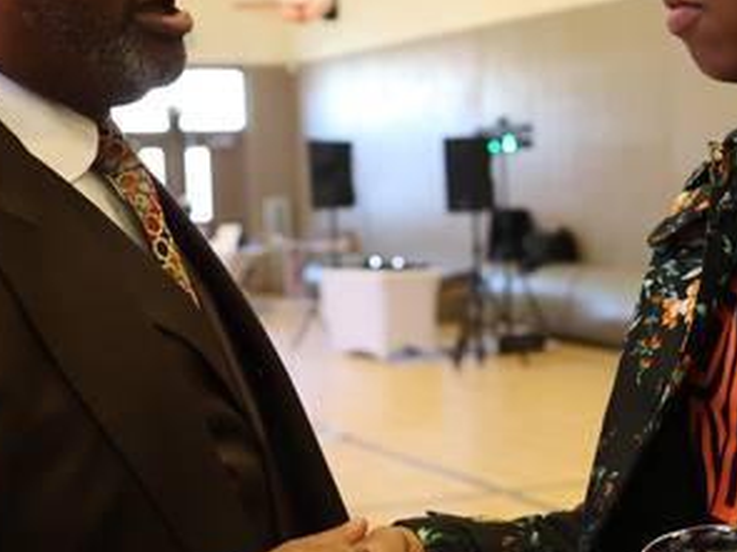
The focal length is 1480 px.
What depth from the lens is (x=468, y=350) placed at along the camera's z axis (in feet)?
38.1

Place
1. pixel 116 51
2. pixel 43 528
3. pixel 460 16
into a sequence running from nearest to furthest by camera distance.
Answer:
pixel 43 528 → pixel 116 51 → pixel 460 16

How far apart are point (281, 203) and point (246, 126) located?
57.0 inches

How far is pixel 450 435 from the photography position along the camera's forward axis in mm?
8106

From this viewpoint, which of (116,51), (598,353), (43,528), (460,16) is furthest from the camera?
(460,16)

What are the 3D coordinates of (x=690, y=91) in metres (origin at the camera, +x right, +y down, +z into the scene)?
(2.38, -1.36, 10.84)

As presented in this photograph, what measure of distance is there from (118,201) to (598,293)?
10171 mm

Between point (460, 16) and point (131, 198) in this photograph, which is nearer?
point (131, 198)

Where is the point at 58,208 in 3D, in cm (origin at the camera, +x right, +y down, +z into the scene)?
(-27, -6, 133)

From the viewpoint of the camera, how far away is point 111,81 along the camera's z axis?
1486 millimetres

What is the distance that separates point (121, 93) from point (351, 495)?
5.36 metres

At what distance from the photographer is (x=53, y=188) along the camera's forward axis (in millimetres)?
1343

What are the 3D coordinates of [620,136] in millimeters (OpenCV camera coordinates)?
(2015, -1114, 11724)

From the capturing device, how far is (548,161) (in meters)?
12.7

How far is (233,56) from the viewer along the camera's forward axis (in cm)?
1786

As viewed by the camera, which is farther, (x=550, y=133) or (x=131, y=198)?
(x=550, y=133)

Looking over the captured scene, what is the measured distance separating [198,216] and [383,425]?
30.9ft

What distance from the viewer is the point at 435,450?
7719 millimetres

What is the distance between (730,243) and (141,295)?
58 cm

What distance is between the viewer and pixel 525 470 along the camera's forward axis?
7.09 meters

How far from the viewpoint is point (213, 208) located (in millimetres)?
17928

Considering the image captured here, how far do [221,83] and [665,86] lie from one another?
7960mm

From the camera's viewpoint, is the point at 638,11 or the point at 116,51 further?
the point at 638,11
